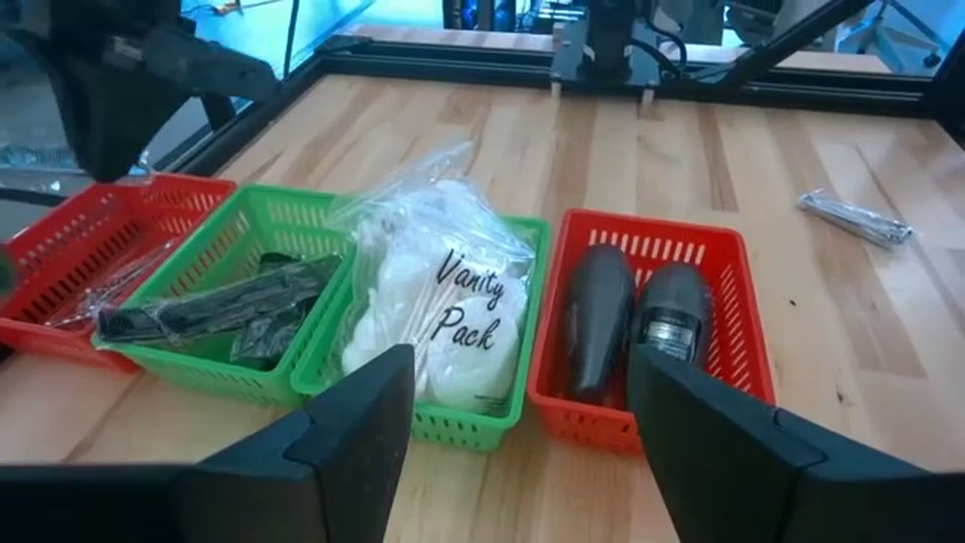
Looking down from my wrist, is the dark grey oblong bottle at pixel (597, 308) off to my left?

no

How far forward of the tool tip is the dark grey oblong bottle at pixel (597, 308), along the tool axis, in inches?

6.6 inches

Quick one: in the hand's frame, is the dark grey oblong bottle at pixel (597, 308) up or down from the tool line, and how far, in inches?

down: 2.4 inches

